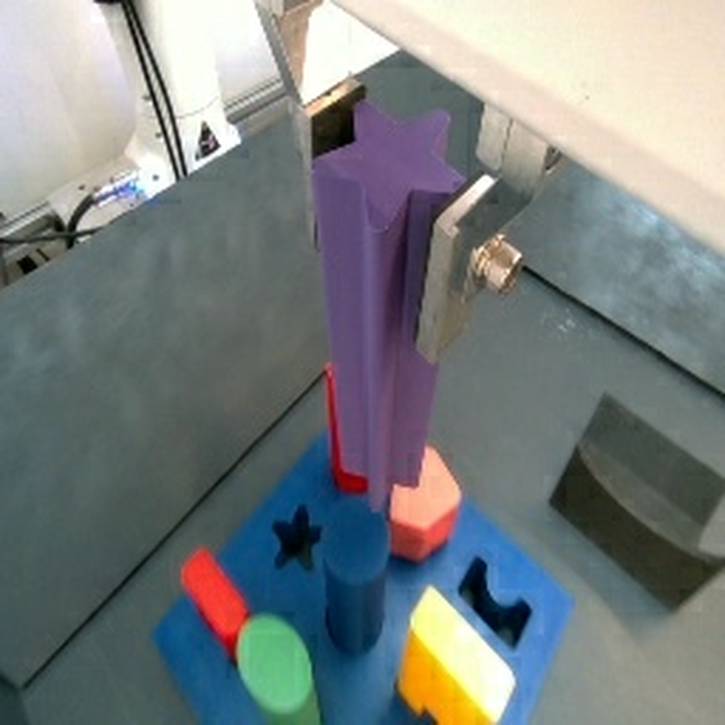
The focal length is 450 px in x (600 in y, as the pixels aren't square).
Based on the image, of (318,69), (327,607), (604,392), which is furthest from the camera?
(604,392)

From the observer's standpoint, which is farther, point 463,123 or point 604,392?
point 463,123

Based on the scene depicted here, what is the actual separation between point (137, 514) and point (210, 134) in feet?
1.186

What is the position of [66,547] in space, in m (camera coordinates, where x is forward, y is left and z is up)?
(0.366, 0.240, -0.114)

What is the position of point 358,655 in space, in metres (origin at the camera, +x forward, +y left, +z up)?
(0.318, -0.003, -0.157)

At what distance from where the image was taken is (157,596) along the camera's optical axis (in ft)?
1.274

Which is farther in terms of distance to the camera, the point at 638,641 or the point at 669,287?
the point at 669,287

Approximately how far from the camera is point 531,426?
18.91 inches

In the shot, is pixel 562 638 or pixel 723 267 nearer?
pixel 562 638

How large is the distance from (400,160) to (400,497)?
9.18 inches

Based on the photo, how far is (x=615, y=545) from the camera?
394mm

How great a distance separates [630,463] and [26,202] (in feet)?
3.033

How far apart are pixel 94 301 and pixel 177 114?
0.236 metres

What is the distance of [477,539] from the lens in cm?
36.2

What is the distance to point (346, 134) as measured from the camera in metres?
0.140

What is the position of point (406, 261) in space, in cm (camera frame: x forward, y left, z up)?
(12.9, -1.5, 2.3)

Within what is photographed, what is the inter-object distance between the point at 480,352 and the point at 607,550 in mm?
208

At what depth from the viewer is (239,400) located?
0.455 metres

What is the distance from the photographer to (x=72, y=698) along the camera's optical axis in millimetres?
347

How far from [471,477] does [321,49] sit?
0.380m

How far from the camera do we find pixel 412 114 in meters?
0.589

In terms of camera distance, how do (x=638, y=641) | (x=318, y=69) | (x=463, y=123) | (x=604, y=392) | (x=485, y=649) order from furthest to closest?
(x=463, y=123) → (x=604, y=392) → (x=638, y=641) → (x=485, y=649) → (x=318, y=69)

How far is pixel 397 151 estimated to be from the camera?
0.414ft
